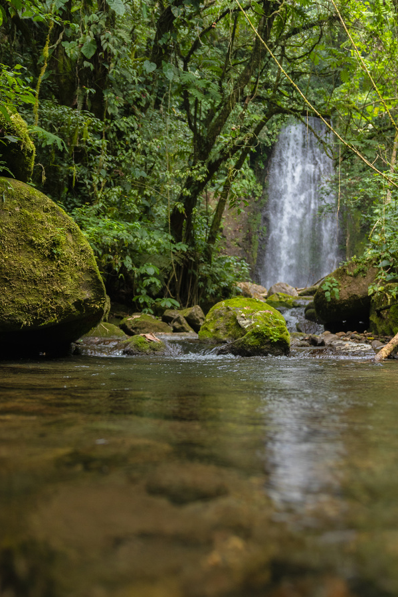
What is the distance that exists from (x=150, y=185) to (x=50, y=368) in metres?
5.81

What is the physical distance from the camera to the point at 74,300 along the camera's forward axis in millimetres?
4366

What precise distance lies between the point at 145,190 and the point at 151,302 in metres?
2.12

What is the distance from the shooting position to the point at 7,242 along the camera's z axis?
4.06 meters

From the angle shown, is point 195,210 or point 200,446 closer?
point 200,446

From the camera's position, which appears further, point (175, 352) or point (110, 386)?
point (175, 352)

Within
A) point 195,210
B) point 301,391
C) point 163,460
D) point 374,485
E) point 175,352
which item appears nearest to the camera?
point 374,485

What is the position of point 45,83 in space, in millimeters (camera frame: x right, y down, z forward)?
(-2545, -3577, 7582)

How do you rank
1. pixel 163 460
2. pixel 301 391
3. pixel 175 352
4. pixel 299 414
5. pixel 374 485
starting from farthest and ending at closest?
pixel 175 352, pixel 301 391, pixel 299 414, pixel 163 460, pixel 374 485

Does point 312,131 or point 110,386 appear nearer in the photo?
point 110,386

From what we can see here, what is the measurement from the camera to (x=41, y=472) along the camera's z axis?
1.00 meters

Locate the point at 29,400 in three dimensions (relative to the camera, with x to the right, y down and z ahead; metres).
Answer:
(-0.70, 0.42, 1.89)

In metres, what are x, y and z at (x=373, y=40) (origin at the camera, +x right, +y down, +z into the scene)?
(2.90, -4.31, 7.56)

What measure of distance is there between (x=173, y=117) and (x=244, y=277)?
404cm

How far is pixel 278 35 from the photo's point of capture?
26.1ft

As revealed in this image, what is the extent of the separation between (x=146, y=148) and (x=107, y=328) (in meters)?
3.38

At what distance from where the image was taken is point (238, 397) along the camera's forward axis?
214 centimetres

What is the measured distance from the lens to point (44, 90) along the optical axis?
25.2 feet

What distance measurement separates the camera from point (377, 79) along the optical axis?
7.45m

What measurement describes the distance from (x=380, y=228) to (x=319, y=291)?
1971mm

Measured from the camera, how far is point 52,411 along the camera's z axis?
5.47 feet

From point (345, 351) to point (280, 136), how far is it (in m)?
14.6

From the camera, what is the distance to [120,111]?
8.11 meters
